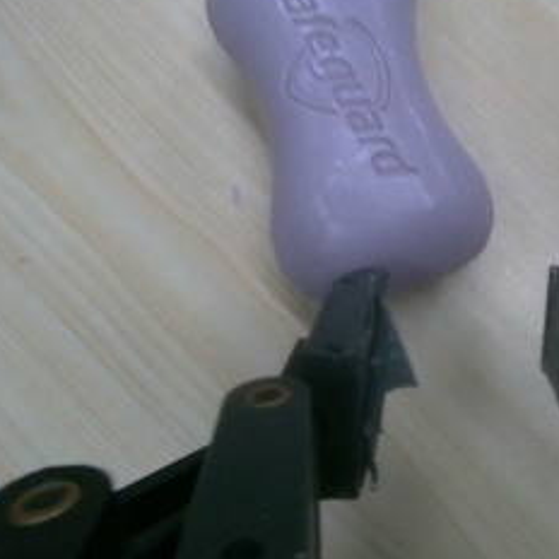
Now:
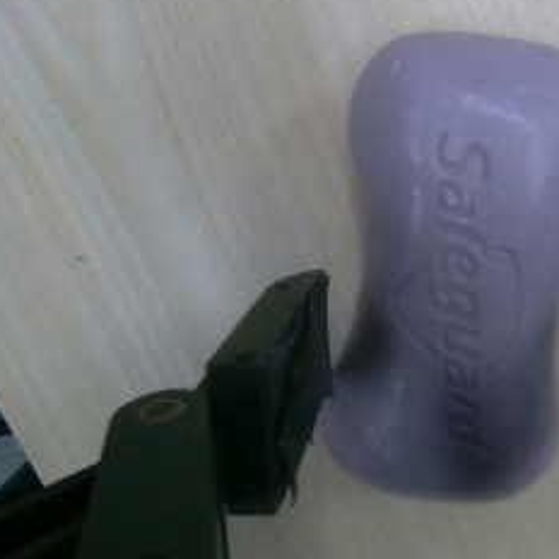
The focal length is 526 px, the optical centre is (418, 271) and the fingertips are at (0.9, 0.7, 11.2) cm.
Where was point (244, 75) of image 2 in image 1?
[128, 64]
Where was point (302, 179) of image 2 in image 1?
[200, 118]
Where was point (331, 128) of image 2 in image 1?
[205, 71]
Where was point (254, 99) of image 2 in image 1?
[140, 77]
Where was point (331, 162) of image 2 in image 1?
[219, 97]
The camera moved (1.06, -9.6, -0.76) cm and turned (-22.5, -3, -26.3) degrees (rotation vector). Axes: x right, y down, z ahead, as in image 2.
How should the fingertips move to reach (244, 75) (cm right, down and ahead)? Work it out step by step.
Match in image 1: (128, 64)
Lens distortion: small
Corrected for the turn = (128, 64) rotated by (22.5, 3, 26.3) degrees = (284, -375)
Disparity in y = -375 - 75 = -450 px
Pixels from centre = -375 - 271 = -646 px
Depth = (focal length * move down - pixels from centre * move ahead) / disparity = (526 * (-9.6) - (-646) * (-0.76)) / (-450) = (-5049.6 - 490.96) / (-450) = -5540.56 / (-450) = 12.3 cm
Right of the camera = (x - centre x) * depth / focal length = (244 - 418) * 12.3 / 526 = -4.1 cm
Down from the camera = (y - centre y) * depth / focal length = (75 - 271) * 12.3 / 526 = -4.6 cm
From the fingertips = (right, down, depth) - fingertips = (-4.1, -4.6, 12.3) - (0.9, 0.7, 11.2) = (-5.0, -5.3, 1.1) cm
Between the fingers? no
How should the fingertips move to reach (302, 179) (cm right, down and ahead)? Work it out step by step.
Match in image 1: (200, 118)
Lens distortion: small
Corrected for the turn = (200, 118) rotated by (22.5, 3, 26.3) degrees = (344, -243)
Disparity in y = -243 - 179 = -422 px
Pixels from centre = -243 - 271 = -514 px
Depth = (focal length * move down - pixels from centre * move ahead) / disparity = (526 * (-9.6) - (-514) * (-0.76)) / (-422) = (-5049.6 - 390.64) / (-422) = -5440.24 / (-422) = 12.9 cm
Right of the camera = (x - centre x) * depth / focal length = (302 - 418) * 12.9 / 526 = -2.8 cm
Down from the camera = (y - centre y) * depth / focal length = (179 - 271) * 12.9 / 526 = -2.3 cm
From the fingertips = (right, down, depth) - fingertips = (-2.8, -2.3, 12.9) - (0.9, 0.7, 11.2) = (-3.7, -3.0, 1.7) cm
Between the fingers? no
